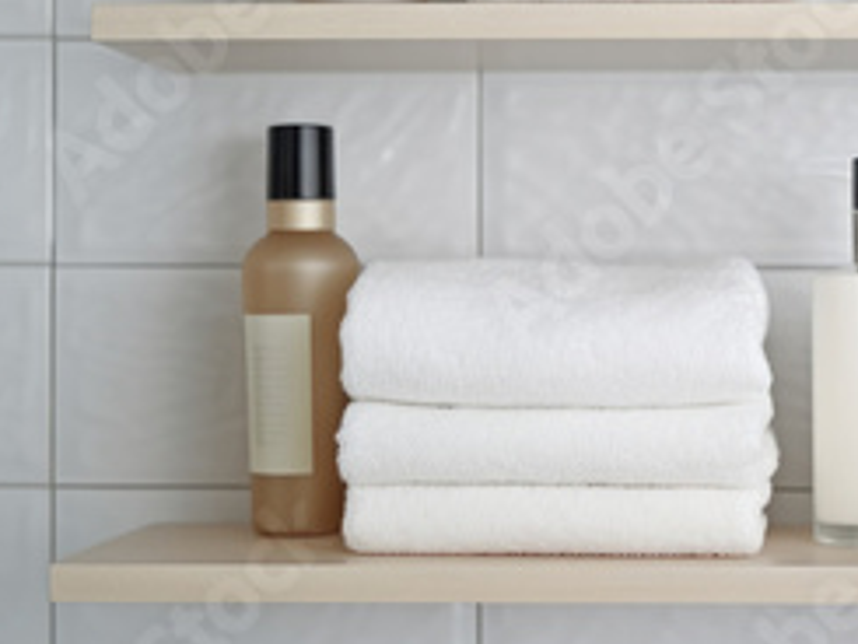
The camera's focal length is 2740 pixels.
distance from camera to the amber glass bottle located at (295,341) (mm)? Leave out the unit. 1265
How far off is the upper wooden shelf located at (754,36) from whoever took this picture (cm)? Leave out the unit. 124.2
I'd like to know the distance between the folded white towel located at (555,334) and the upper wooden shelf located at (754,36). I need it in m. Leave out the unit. 0.162
